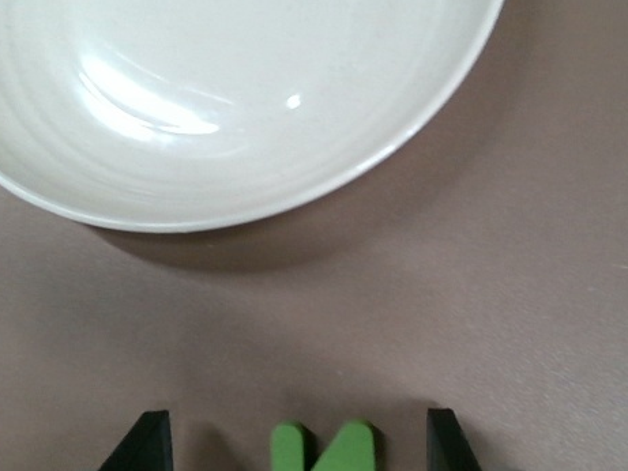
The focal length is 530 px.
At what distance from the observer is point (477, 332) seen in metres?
0.16

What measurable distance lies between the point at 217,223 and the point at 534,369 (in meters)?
0.10

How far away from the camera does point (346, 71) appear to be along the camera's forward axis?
6.78 inches

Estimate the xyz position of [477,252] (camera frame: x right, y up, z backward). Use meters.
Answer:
(0.051, -0.005, -0.163)

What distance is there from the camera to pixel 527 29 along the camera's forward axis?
0.18 metres

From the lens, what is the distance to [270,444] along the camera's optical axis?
0.16 m

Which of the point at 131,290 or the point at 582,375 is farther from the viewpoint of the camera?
the point at 131,290

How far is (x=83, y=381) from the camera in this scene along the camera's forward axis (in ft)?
0.57

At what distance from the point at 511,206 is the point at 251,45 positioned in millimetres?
103

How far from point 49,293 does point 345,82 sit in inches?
4.80

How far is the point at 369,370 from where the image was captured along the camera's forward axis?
6.33 inches

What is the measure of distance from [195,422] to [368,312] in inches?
2.52

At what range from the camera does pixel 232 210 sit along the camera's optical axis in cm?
14.9

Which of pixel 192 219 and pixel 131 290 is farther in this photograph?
pixel 131 290

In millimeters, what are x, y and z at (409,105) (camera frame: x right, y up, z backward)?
(28, 38, -154)

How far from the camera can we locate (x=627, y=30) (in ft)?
0.56

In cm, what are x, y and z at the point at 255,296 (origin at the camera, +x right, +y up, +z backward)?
(-1.9, -1.9, -17.0)

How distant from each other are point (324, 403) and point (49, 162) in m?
0.12

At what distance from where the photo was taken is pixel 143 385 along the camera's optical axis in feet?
0.56

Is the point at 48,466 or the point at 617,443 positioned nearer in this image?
the point at 617,443

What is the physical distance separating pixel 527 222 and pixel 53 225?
0.16 metres
